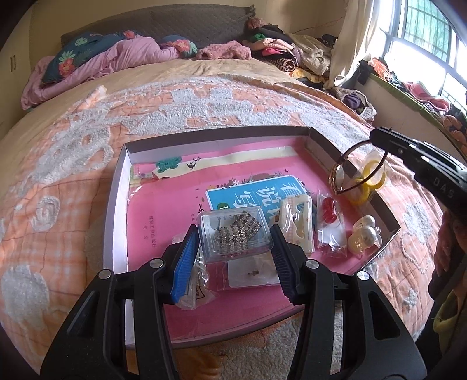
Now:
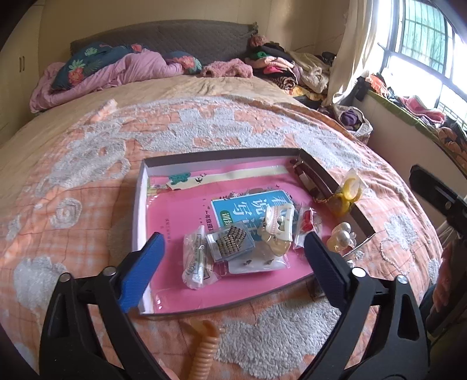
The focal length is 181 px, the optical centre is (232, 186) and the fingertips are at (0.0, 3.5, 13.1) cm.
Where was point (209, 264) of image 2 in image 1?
[204, 277]
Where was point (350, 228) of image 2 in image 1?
[374, 222]
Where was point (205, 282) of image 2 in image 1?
[199, 303]
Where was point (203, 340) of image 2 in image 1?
[198, 373]
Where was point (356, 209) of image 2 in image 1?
[377, 198]
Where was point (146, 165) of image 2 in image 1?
[128, 151]
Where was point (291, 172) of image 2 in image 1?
[301, 154]
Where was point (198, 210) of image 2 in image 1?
[189, 203]
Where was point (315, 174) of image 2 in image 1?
[328, 157]
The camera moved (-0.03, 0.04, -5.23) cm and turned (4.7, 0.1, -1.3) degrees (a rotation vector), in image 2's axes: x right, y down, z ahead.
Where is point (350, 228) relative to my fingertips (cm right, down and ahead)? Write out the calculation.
Same point in image 1: (374, 222)
Lens distortion: too large to triangulate
Depth ≈ 20.3 cm
Right of the camera ≈ 15.9 cm
Down from the camera ≈ 5.7 cm
Offset = (right, down, depth) − fingertips = (15.9, 5.7, 20.3) − (0.0, 3.5, 13.1) = (15.9, 2.2, 7.2) cm
Between the fingers? no
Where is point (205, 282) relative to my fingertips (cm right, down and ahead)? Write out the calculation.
Same point in image 1: (199, 303)
Lens distortion: too large to triangulate
Depth ≈ 15.9 cm
Right of the camera ≈ -2.7 cm
Down from the camera ≈ 9.5 cm
Offset = (right, down, depth) − fingertips = (-2.7, 9.5, 15.9) − (0.0, 3.5, 13.1) = (-2.7, 6.0, 2.8) cm
Between the fingers? no
